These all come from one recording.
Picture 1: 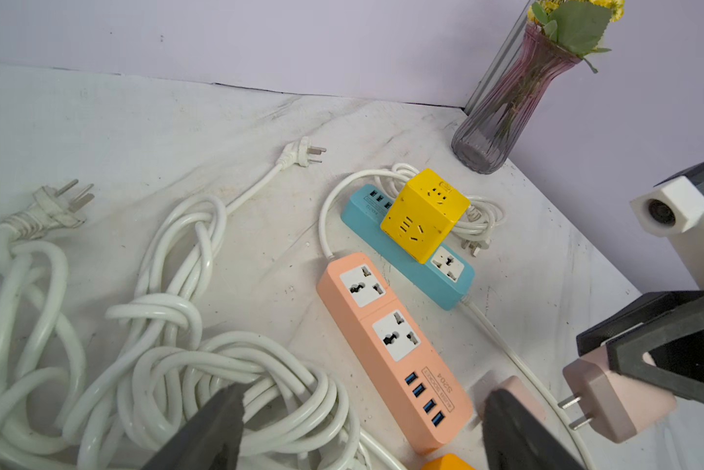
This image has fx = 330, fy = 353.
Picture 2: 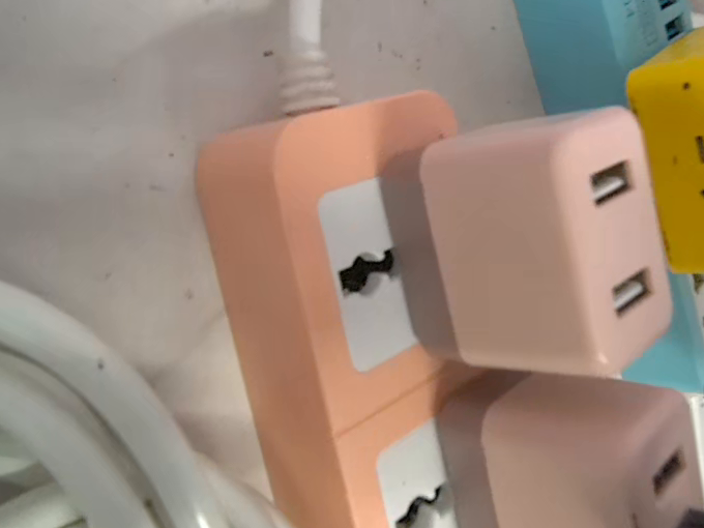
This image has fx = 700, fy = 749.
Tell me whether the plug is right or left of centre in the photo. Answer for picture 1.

left

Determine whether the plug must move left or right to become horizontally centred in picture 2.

left

